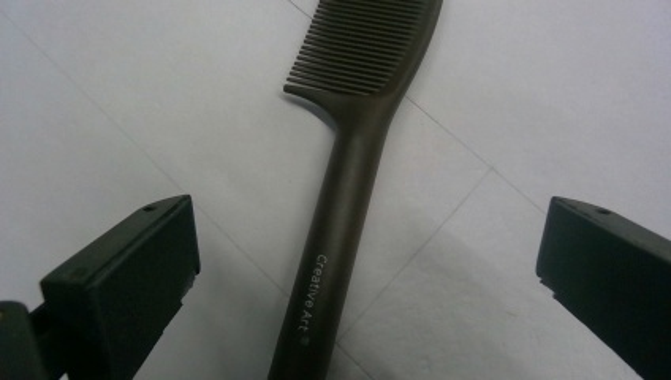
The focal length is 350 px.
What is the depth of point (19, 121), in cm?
14.6
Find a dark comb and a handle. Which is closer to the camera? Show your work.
Dark comb: at (369, 35), depth ≈ 14.2 cm
Handle: at (306, 342), depth ≈ 11.1 cm
Compare the depths: 11.1 < 14.2
Closer: handle
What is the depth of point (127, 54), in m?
0.151
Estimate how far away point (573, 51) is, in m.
0.147
